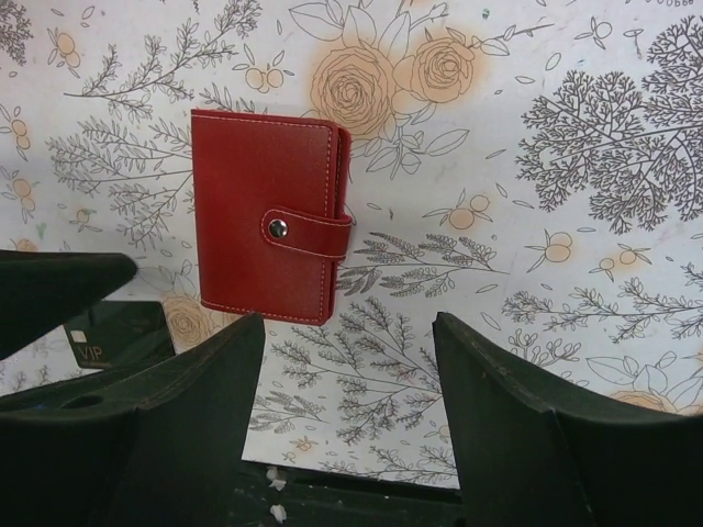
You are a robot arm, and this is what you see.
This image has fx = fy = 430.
Along the viewing direction, how far away is the spot at <349, 380> (inches)? Use a full sentence.
Along the camera's viewing axis, the spot at <349, 380> is 10.1 inches out.
I'd like to know the distance between the spot at <449, 101> and the spot at <93, 159>. [inches] Use a full sentence.
Going straight from the spot at <449, 101> to the spot at <93, 159> covers 7.8 inches.
Okay, the spot at <93, 159> versus the spot at <385, 40>: which one's closer to the camera? Use a full sentence.
Of the two, the spot at <93, 159> and the spot at <385, 40>, the one nearest the camera is the spot at <385, 40>.
depth of the spot at <26, 326>
[inches] Use a full sentence.
Along the camera's viewing axis, the spot at <26, 326> is 7.6 inches out.
Estimate how far from the lens the spot at <53, 90> is. [inches] Use a full sentence.
The depth of the spot at <53, 90> is 9.1 inches.
